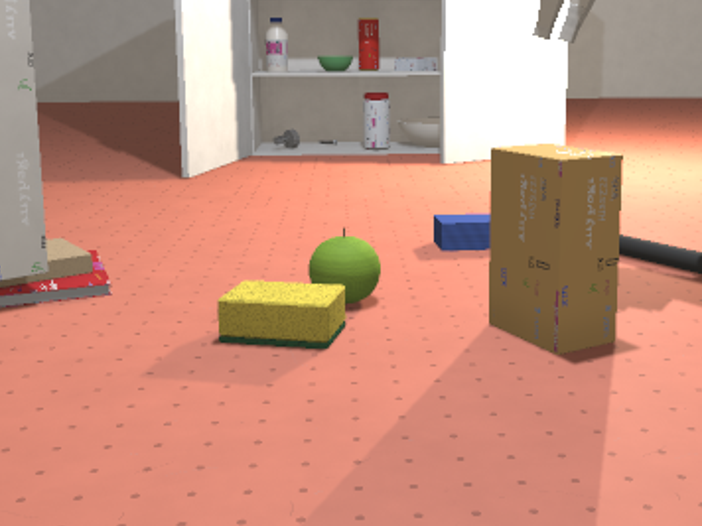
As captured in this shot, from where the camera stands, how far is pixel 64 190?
5.334ft

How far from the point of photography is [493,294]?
0.81 meters

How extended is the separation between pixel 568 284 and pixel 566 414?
0.464 feet

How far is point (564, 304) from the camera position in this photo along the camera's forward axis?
0.73 meters

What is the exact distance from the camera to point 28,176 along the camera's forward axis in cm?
87.3

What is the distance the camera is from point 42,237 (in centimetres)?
89.4

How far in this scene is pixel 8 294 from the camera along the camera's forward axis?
0.91 meters

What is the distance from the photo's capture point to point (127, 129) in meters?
2.79

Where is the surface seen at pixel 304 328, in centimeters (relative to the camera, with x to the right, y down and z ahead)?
(-4.0, 5.6, 76.8)

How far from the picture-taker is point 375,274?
2.891 feet

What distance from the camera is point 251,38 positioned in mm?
2036

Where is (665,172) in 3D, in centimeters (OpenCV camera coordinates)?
(64.9, -18.5, 175.5)

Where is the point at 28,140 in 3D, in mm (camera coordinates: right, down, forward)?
(-317, -121, 865)
